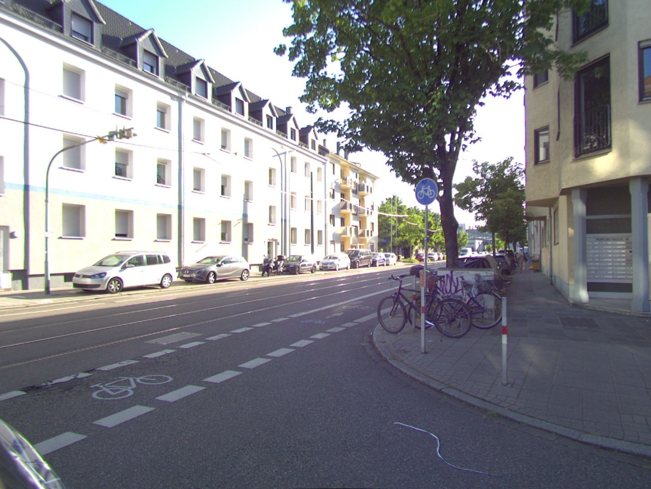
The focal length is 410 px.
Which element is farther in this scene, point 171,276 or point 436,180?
point 171,276

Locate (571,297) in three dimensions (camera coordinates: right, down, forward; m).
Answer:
(6.48, 1.35, 10.45)

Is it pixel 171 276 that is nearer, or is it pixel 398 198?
pixel 171 276

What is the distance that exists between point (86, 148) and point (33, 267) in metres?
5.81

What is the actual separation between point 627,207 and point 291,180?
1115 inches

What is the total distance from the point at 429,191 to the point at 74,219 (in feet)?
57.1

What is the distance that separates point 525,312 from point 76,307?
467 inches

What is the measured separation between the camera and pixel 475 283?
715 cm

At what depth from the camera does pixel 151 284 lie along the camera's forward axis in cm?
1960

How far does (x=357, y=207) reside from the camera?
50.3 m

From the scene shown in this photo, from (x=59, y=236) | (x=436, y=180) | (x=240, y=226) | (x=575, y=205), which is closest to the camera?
(x=436, y=180)

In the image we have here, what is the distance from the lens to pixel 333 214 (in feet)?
145

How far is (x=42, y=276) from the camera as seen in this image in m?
17.8

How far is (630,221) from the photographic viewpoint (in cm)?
1037

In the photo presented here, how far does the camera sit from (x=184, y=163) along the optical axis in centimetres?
2495

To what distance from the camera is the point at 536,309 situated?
8.64 m

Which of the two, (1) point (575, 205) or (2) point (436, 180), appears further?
(1) point (575, 205)

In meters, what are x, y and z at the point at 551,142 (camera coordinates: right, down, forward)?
(7.64, -3.36, 13.47)

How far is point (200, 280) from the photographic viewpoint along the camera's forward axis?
71.8 feet

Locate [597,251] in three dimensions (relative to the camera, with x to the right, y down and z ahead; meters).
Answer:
(7.36, 0.18, 10.69)

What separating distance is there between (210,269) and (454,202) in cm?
1537

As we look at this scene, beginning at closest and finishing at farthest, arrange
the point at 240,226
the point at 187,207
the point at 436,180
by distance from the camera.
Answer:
the point at 436,180
the point at 187,207
the point at 240,226

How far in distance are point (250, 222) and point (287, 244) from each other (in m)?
5.20
